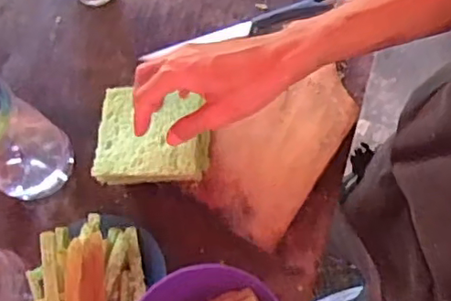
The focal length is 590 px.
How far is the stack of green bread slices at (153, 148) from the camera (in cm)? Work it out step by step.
Edge pixels: (97, 135), (210, 135)
Physical span ≈ 11.6 cm
Span in the image = 210 − 97 = 113 px
Distance = focal length × physical span ÷ span in the image = 590 × 11.6 ÷ 113 = 60.6 cm
